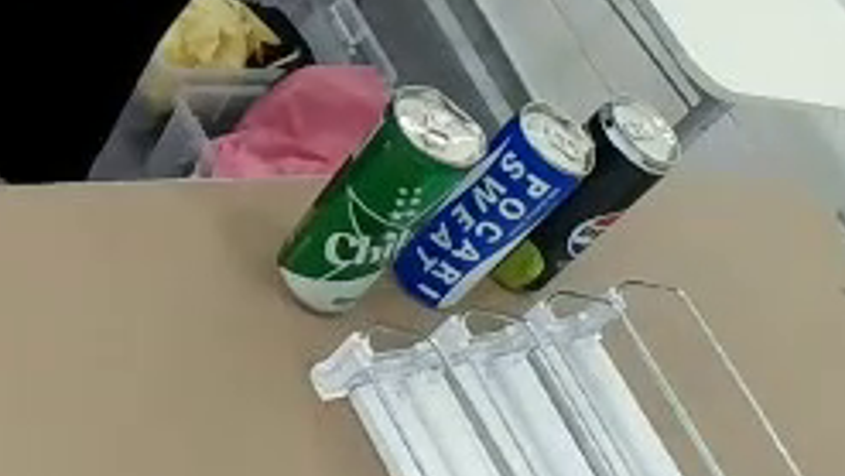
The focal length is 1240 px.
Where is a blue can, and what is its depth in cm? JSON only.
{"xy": [538, 159], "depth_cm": 65.1}
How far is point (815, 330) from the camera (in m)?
1.021
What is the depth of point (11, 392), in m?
0.516
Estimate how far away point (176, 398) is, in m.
0.573
